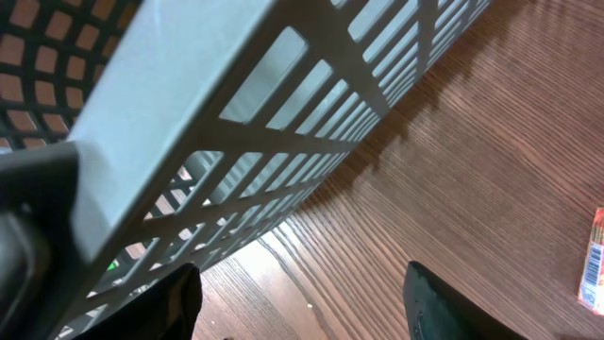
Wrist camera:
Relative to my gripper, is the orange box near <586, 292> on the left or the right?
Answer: right
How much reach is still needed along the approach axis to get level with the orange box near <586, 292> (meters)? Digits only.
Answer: 0.088
